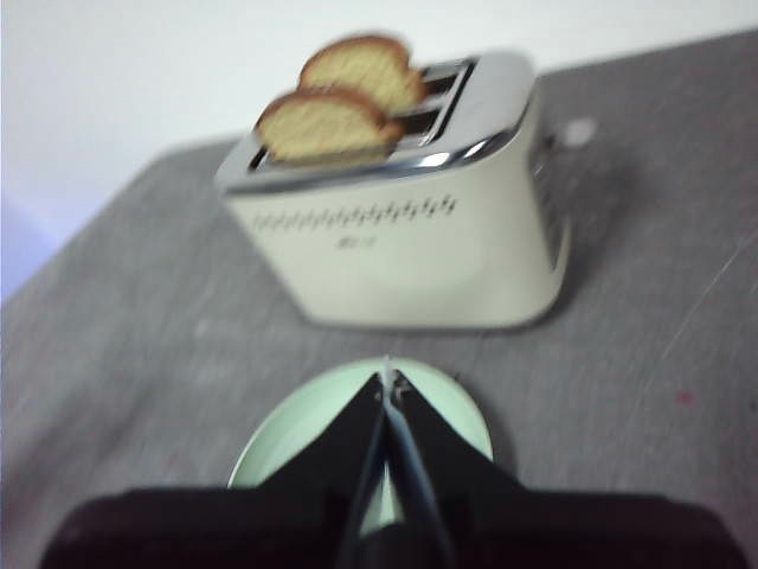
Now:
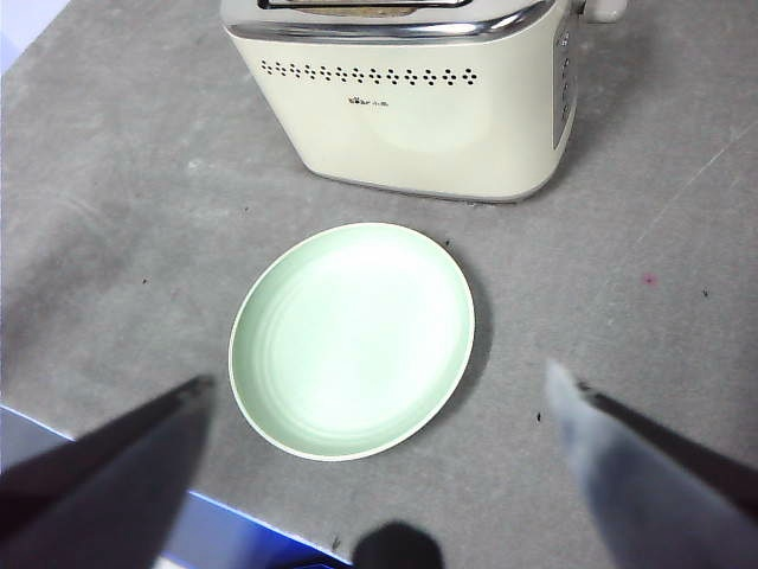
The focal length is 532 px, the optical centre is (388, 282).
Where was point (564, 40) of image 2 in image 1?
[538, 169]
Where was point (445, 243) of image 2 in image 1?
[455, 376]
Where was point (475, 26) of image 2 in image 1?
[446, 158]
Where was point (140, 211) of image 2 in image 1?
[146, 377]
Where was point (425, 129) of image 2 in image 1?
[418, 260]
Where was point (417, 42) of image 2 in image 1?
[394, 179]
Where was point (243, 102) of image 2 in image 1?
[253, 266]
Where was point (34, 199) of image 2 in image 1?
[46, 376]
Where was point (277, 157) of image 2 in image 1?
[283, 311]
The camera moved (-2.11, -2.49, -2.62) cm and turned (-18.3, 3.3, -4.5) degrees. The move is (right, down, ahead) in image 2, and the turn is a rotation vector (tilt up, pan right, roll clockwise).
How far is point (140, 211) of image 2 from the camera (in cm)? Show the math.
Same point in image 1: (146, 377)
Lens distortion: small
With the camera's turn undone = (146, 377) rotated by (18.3, -3.3, 4.5) degrees = (108, 185)
Shift in x = 108 - 140 = -32 px
Pixels from centre = 108 - 388 = -280 px
Depth = (focal length * move right - pixels from centre * move ahead) / shift = (532 * (-2.11) - (-280) * (-2.62)) / (-32) = (-1122.52 - 733.6) / (-32) = -1856.12 / (-32) = 58.0 cm
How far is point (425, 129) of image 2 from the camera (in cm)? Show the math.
Same point in image 1: (418, 260)
Lens distortion: small
With the camera's turn undone = (418, 260) rotated by (18.3, -3.3, 4.5) degrees = (397, 83)
Shift in y = 83 - 129 = -46 px
Pixels from centre = 83 - 282 = -199 px
Depth = (focal length * move down - pixels from centre * move ahead) / shift = (532 * (-2.49) - (-199) * (-2.62)) / (-46) = (-1324.68 - 521.38) / (-46) = -1846.06 / (-46) = 40.1 cm
